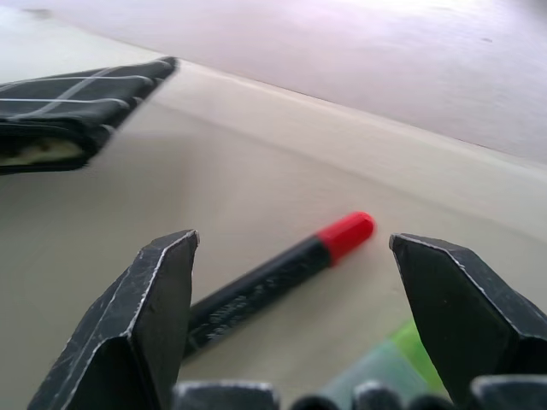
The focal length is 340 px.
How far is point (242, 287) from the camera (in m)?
0.135
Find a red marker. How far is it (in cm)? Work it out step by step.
Position in the image: (215, 315)
Edges: (263, 264), (283, 295)
Size in pixels = √((283 - 263)² + (295 - 264)²) = 37 px
Actual size ≈ 1.5 cm
Distance from the camera = focal length × actual size / size in pixels = 340 × 1.5 / 37 = 13.8 cm
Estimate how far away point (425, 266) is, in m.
0.083
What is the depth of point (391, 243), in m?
0.104
